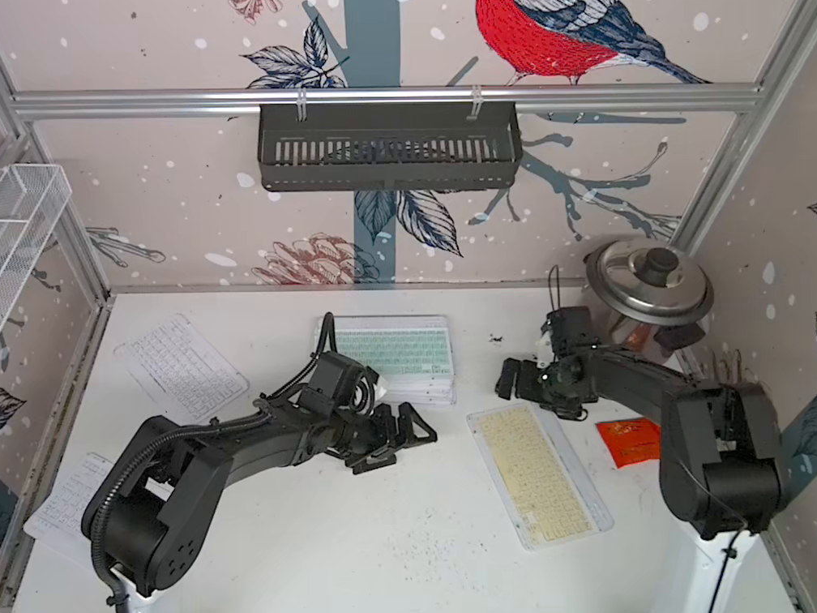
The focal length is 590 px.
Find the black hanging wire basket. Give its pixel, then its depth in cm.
(355, 154), 106.7 cm
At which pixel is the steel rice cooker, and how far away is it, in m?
(644, 285), 0.966 m
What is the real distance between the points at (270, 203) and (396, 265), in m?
0.295
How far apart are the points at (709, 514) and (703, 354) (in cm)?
68.7
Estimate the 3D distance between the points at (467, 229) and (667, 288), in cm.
37.7
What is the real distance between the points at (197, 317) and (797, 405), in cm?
103.9
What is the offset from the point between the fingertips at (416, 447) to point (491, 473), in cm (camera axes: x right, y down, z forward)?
13.0, 5.4, 5.9
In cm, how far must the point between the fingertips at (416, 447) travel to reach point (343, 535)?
17.4
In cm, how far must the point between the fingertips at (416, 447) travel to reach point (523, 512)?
19.5
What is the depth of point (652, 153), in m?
1.049
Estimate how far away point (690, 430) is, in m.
0.556
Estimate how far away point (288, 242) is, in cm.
119.9
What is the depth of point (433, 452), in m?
0.988
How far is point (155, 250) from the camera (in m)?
1.216
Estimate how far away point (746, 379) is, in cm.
100.1
